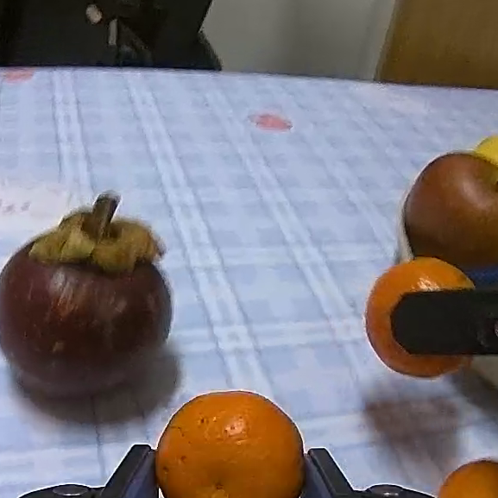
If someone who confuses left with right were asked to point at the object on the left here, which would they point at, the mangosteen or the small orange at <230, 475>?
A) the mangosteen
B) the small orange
B

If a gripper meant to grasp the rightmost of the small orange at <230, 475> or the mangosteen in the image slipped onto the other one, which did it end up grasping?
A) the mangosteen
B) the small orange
A

